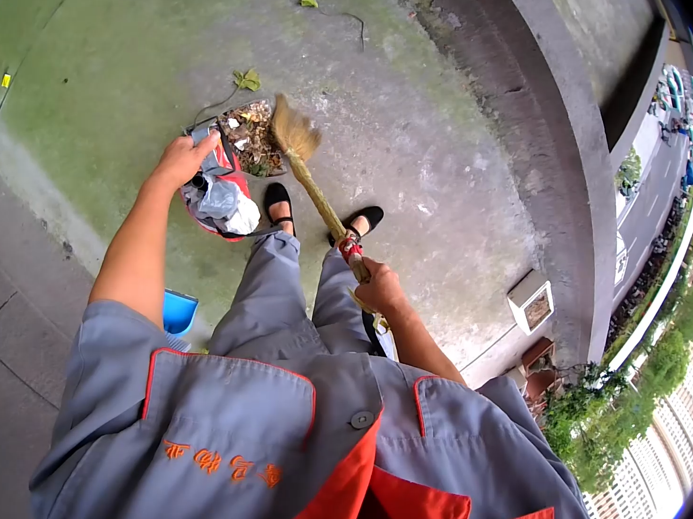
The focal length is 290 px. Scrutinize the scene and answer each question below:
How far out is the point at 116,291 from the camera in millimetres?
205

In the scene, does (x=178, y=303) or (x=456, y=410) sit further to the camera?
(x=178, y=303)

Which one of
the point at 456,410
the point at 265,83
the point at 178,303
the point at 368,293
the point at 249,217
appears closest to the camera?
the point at 456,410

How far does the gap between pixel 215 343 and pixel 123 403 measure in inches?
12.50

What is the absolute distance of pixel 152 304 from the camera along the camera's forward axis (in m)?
0.236

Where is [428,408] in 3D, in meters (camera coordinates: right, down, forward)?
(0.070, 0.120, 0.208)

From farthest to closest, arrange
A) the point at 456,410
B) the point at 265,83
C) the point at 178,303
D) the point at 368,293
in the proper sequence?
the point at 178,303 > the point at 265,83 > the point at 368,293 > the point at 456,410

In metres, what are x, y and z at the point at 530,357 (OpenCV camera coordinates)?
(1.571, 0.801, 1.975)

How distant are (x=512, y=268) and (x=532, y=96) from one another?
0.923 metres

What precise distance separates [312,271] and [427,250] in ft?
1.669

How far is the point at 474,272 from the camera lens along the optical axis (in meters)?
1.379

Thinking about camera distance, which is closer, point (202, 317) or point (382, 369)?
point (382, 369)

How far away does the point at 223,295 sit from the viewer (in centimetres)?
113.7

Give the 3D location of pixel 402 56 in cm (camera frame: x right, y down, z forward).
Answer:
(22.9, -74.1, 86.7)

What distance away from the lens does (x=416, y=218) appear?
1.160 metres

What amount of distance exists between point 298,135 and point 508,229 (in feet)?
3.620

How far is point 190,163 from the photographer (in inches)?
13.44

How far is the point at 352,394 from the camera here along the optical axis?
0.699 feet

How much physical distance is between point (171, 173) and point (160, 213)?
0.065 meters

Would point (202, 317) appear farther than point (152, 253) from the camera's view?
Yes

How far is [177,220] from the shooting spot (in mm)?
962

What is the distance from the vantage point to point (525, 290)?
1.437 meters

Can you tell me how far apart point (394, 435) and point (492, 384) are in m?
0.177
